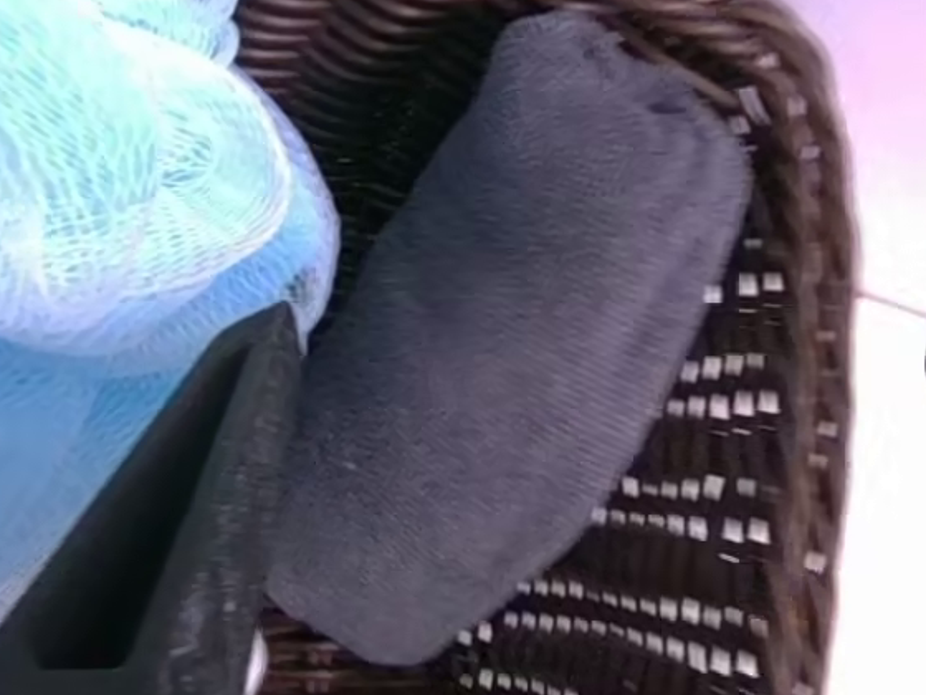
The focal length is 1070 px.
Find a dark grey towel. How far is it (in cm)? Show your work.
Pixel: (495, 363)
Endpoints: (334, 636), (669, 73)
Size in the image = √((669 - 334)² + (636 - 73)²) = 655 px
Physical size ≈ 12.7 cm
Depth = focal length · physical size / size in the image = 1070 · 12.7 / 655 = 20.7 cm
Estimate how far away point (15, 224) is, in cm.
10.3
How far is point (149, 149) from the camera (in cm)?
11.2
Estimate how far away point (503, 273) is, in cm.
19.7
